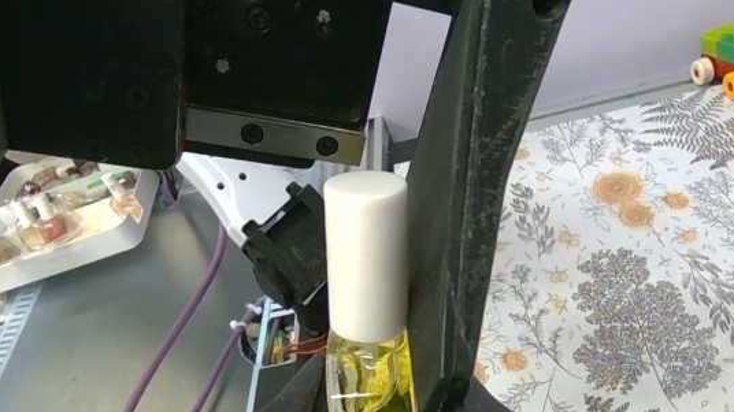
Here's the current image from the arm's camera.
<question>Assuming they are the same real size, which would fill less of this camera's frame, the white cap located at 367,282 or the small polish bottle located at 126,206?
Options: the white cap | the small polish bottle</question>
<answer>the small polish bottle</answer>
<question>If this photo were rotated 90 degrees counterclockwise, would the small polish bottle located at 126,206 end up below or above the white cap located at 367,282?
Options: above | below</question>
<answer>below</answer>
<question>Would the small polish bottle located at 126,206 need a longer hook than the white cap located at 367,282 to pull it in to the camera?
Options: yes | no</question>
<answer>yes</answer>
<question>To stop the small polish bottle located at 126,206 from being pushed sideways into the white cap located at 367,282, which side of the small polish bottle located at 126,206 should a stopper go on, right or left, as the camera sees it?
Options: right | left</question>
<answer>right</answer>
